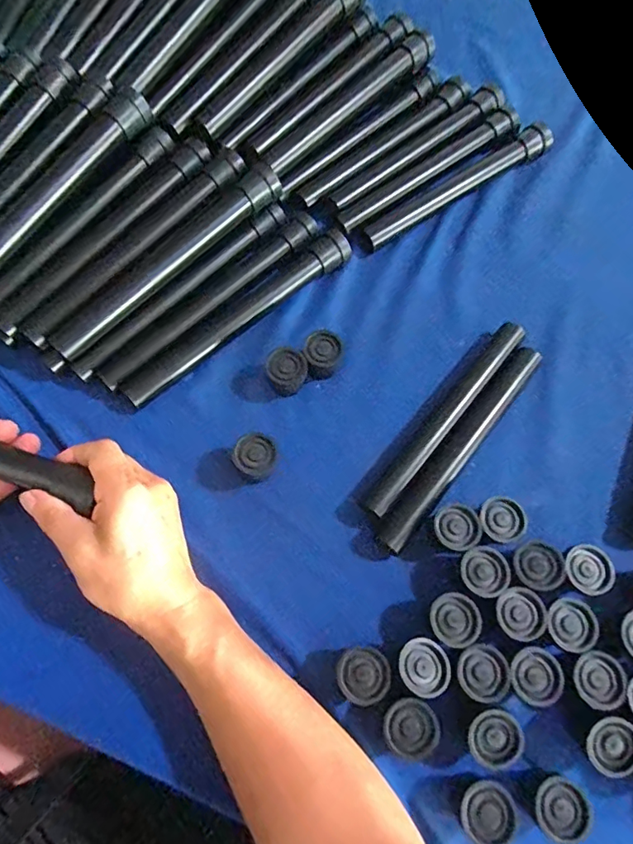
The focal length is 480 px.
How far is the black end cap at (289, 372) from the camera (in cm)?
42.3
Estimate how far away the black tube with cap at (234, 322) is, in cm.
44.1
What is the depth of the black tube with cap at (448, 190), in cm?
50.2
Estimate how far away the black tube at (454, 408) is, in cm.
42.1
